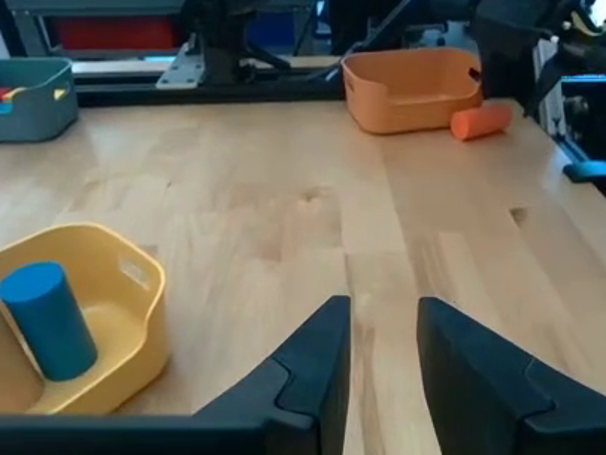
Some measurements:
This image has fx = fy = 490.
The longest measurement of the blue block seen at (x=38, y=297) is around 6.5 centimeters.
From the look of it, the blue block seen at (x=38, y=297) is 23.5 centimeters from the camera.
